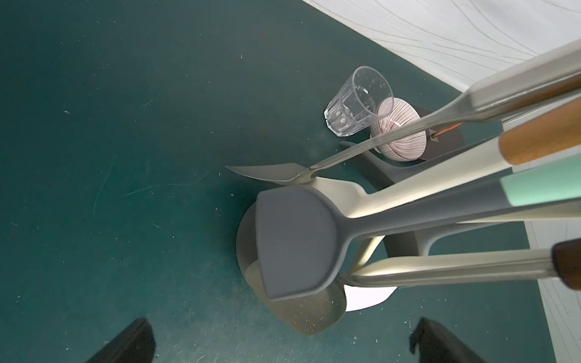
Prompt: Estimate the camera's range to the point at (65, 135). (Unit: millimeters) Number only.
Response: 293

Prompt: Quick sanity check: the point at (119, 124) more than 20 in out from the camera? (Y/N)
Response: N

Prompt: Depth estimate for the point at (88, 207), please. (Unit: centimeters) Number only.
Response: 28.5

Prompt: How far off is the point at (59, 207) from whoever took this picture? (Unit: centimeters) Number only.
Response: 27.4

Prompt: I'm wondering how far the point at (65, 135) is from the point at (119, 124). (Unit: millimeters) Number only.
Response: 54

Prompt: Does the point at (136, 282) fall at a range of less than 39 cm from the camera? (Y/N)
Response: Y

